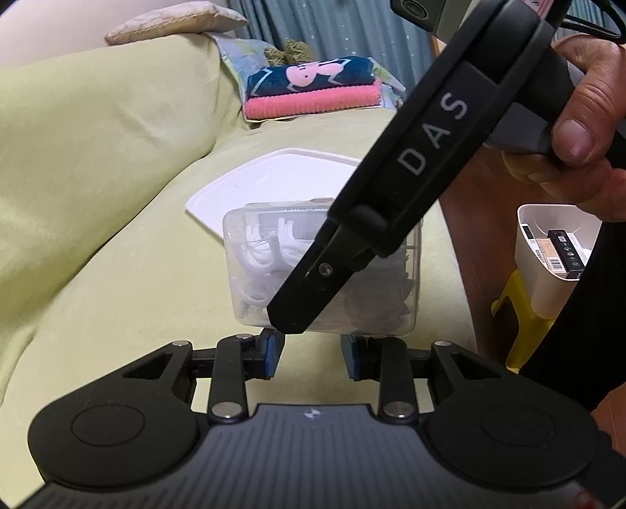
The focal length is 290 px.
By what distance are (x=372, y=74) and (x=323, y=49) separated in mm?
1059

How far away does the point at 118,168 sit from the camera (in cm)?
48.4

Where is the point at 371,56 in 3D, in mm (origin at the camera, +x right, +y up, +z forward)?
(382, 1328, 1605)

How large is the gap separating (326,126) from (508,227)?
0.746m

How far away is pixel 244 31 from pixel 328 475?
7.395ft

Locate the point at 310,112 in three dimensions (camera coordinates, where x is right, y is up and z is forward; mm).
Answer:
(-12, 518, 979)

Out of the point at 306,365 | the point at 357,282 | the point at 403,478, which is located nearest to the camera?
the point at 403,478

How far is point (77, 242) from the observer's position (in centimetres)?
40.2

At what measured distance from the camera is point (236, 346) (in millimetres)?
94

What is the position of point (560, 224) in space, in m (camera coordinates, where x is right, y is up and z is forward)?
(0.578, 0.072, 0.505)

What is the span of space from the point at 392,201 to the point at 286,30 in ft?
7.057

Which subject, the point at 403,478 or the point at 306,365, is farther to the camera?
the point at 306,365

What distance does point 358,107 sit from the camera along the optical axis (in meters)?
0.947

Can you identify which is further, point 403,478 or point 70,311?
point 70,311

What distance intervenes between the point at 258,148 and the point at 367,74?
1.775 feet

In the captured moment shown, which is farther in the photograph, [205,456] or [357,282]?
[357,282]

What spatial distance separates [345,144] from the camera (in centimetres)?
56.8

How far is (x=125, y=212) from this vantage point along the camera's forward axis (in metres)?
0.511

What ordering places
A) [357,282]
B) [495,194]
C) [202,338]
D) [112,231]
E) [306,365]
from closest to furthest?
1. [357,282]
2. [306,365]
3. [202,338]
4. [112,231]
5. [495,194]

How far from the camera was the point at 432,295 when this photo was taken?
23.8cm

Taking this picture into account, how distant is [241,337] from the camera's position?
0.339 ft

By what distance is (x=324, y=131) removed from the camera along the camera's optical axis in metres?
0.689

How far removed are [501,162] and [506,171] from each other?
128 millimetres
